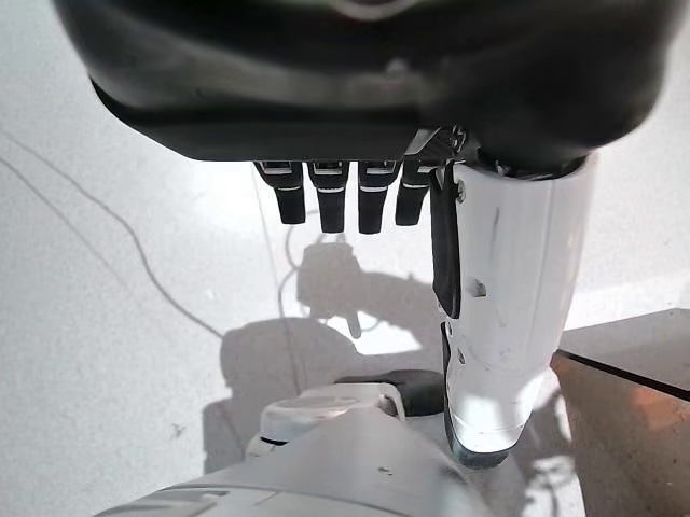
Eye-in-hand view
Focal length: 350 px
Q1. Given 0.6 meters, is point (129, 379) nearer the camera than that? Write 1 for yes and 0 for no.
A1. 1

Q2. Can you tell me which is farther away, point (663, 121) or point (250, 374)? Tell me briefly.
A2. For point (663, 121) versus point (250, 374), the deeper object is point (663, 121).

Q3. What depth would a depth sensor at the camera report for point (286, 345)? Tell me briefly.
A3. Point (286, 345) is at a depth of 0.480 meters.

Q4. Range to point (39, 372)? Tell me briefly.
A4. Looking through the camera, point (39, 372) is about 0.451 meters away.

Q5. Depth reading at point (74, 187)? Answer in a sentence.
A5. In this image, the depth of point (74, 187) is roughly 0.494 meters.

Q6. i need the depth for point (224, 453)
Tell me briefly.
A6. Point (224, 453) appears at a camera distance of 0.453 meters.

